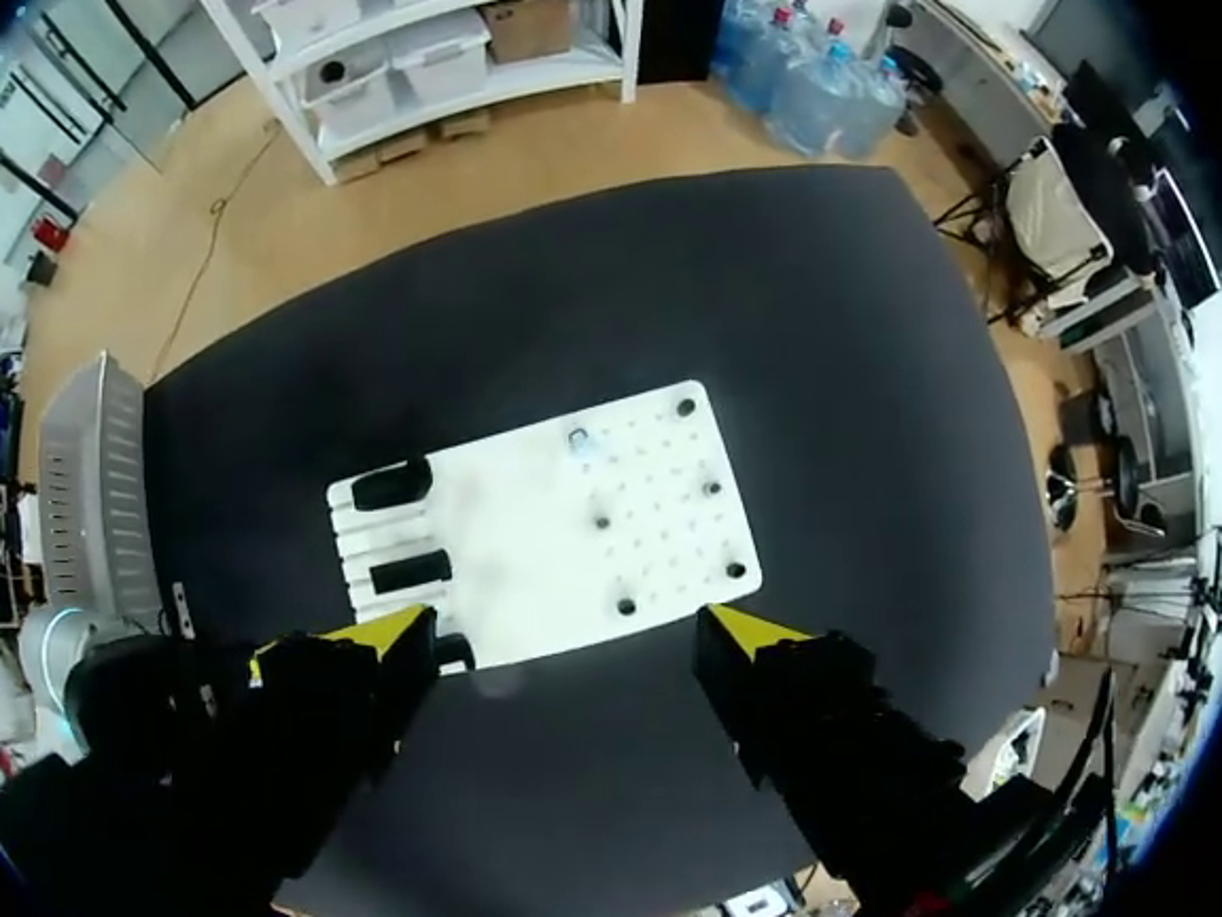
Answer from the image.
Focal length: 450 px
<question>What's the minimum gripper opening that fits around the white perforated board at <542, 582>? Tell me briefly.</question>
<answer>The white perforated board at <542, 582>: about 0.16 meters.</answer>
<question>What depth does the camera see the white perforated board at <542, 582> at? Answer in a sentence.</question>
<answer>I'd estimate 0.30 meters.</answer>
